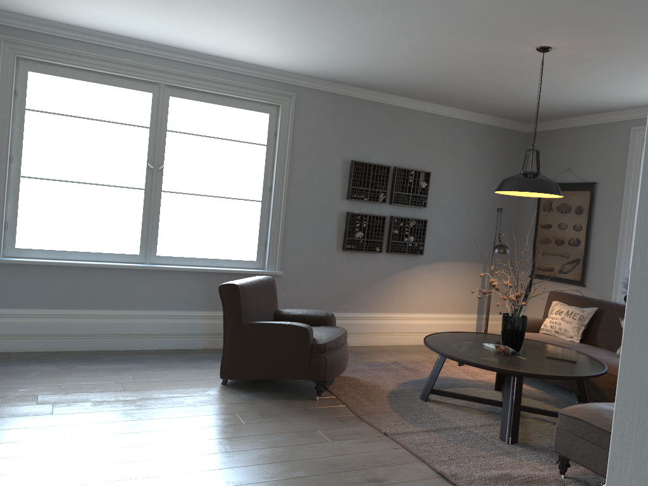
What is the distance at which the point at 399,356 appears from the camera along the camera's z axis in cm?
580

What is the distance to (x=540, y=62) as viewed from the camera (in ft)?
14.6

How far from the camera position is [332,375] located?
13.8 ft

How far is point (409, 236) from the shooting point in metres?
6.29

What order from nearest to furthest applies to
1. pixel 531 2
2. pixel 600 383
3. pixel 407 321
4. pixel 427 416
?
pixel 531 2
pixel 427 416
pixel 600 383
pixel 407 321

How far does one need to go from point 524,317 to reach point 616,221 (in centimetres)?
241

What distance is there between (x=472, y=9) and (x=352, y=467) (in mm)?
2839

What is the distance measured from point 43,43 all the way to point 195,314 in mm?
2658

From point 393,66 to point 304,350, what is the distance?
8.54ft

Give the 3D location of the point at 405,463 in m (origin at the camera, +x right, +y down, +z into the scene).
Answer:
(0.46, 1.28, 3.20)

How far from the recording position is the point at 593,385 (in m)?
4.40

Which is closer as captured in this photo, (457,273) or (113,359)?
(113,359)

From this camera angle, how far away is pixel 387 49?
4.49 metres

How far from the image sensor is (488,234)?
6846 millimetres

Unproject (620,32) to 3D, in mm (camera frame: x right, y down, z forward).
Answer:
(1941, -1354, 3675)

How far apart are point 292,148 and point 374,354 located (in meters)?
2.27

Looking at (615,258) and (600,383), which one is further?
(615,258)

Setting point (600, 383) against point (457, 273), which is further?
point (457, 273)

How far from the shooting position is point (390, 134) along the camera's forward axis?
6.14 m

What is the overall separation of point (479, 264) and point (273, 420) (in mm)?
3951

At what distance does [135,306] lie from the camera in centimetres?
510

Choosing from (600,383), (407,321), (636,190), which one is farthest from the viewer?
(407,321)

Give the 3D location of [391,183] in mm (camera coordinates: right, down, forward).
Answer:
(743, -620, 6191)
